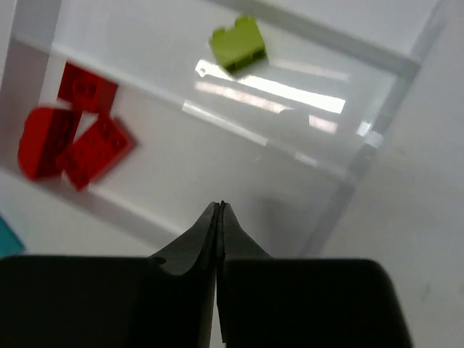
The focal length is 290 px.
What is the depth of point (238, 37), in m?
0.183
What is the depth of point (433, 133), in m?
0.198
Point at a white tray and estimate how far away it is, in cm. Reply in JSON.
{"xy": [278, 141], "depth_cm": 21.9}
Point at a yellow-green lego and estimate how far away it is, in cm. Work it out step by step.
Pixel: (237, 46)
Endpoints: (214, 54), (259, 33)
Span in pixels = √((259 − 214)² + (54 − 33)²) = 50 px
Physical span ≈ 3.2 cm
Distance from the camera = focal length × physical span / span in pixels = 290 × 3.2 / 50 = 18.6 cm
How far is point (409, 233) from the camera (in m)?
0.212
